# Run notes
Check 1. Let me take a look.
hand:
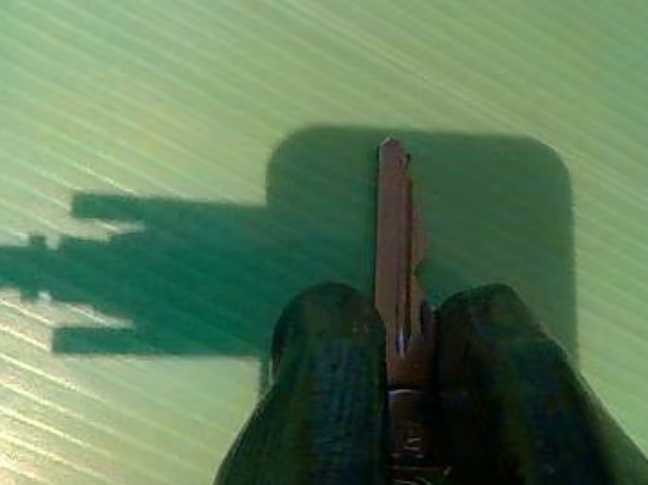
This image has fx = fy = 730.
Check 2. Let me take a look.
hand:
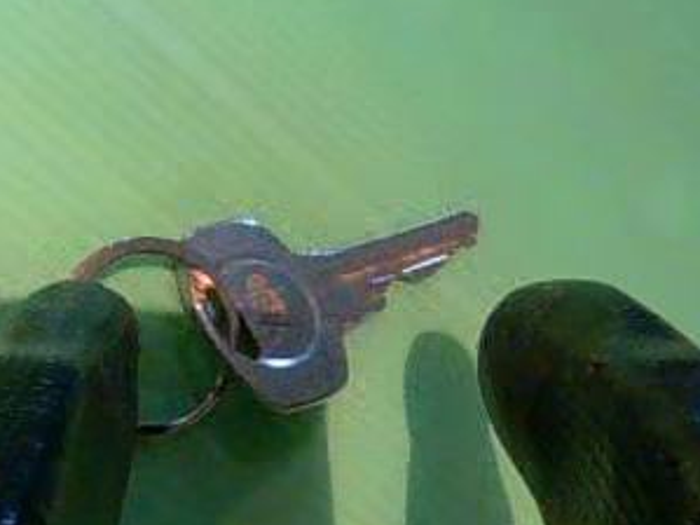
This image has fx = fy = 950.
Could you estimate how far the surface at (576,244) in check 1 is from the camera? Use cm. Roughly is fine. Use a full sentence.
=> In camera coordinates, the surface at (576,244) in check 1 has a depth of 11 centimeters.
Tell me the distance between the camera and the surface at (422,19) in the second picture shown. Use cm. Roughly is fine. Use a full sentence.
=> In camera coordinates, the surface at (422,19) in the second picture shown has a depth of 15 centimeters.
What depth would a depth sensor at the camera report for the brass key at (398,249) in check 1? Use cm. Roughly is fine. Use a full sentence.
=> Along the camera's viewing axis, the brass key at (398,249) in check 1 is 12 centimeters out.
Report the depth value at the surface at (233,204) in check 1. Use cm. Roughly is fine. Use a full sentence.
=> The depth of the surface at (233,204) in check 1 is 11 centimeters.
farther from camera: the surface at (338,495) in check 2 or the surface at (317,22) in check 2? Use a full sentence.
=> Of the two, the surface at (338,495) in check 2 and the surface at (317,22) in check 2, the farther is the surface at (317,22) in check 2.
